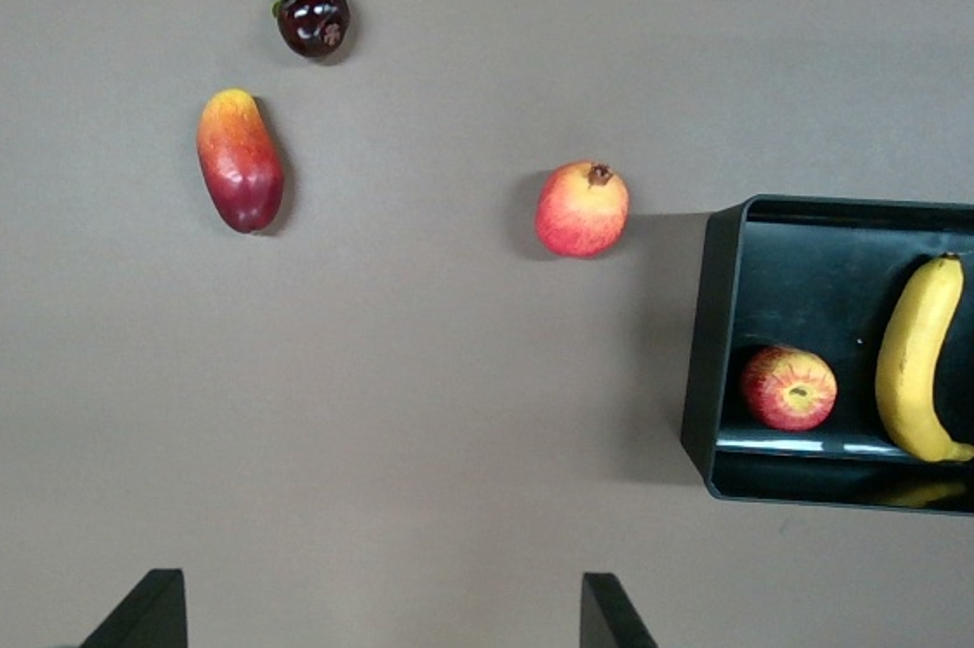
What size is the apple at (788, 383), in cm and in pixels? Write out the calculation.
Actual size: about 7.0 cm
Endpoints: (788, 347), (788, 430)
Size in pixels = 430 - 347 = 83 px
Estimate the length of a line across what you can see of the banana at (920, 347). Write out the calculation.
Actual size: about 17.1 cm
Endpoints: (916, 269), (926, 461)
Size in pixels = sqrt((926 - 916)^2 + (461 - 269)^2) = 192 px
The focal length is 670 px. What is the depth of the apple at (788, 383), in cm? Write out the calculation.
Depth = focal length * actual size / size in pixels = 670 * 7.0 / 83 = 56.5 cm
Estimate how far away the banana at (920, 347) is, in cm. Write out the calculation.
Depth = focal length * actual size / size in pixels = 670 * 17.1 / 192 = 59.7 cm
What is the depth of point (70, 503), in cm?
68.9
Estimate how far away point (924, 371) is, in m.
0.571
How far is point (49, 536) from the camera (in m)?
0.697
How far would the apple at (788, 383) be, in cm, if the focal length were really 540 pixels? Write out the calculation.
Depth = focal length * actual size / size in pixels = 540 * 7.0 / 83 = 45.5 cm
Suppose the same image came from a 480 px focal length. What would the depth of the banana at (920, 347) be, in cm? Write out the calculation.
Depth = focal length * actual size / size in pixels = 480 * 17.1 / 192 = 42.8 cm
